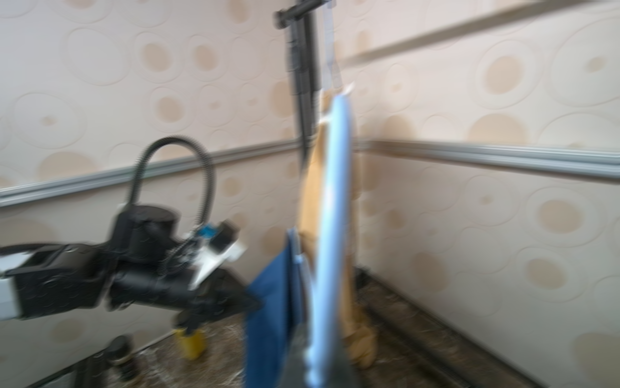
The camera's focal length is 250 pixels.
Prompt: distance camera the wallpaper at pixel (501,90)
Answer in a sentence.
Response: I'd say 432 mm.

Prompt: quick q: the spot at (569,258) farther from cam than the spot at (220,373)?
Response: No

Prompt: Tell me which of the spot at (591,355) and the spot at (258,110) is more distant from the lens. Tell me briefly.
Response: The spot at (258,110), by depth.

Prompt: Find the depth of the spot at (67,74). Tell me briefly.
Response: 525 mm or so.

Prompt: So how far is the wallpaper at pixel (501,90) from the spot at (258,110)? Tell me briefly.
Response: Roughly 610 mm.

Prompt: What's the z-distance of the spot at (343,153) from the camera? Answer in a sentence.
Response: That's 60 mm.

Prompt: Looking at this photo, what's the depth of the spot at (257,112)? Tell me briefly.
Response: Around 772 mm.

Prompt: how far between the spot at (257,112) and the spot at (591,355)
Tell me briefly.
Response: About 908 mm.

